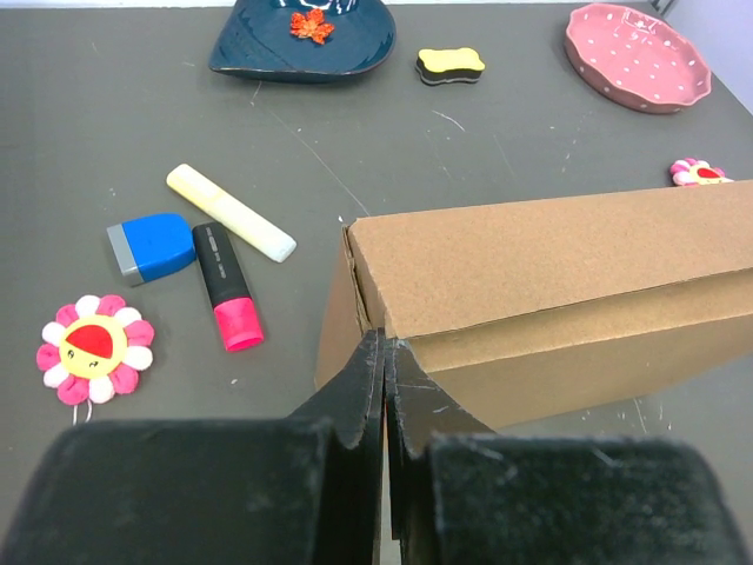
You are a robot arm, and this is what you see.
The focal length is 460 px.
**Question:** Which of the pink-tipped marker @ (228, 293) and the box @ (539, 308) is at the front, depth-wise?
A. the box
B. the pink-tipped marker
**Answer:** A

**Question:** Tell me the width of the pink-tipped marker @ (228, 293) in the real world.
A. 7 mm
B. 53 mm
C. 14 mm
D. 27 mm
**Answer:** D

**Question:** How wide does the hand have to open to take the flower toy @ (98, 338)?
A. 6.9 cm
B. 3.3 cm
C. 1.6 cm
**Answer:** A

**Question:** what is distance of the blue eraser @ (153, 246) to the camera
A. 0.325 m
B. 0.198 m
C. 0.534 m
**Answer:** A

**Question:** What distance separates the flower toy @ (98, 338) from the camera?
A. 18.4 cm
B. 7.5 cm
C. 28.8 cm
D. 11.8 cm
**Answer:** C

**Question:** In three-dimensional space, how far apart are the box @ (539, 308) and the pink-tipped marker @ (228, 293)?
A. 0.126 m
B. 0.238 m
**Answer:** B

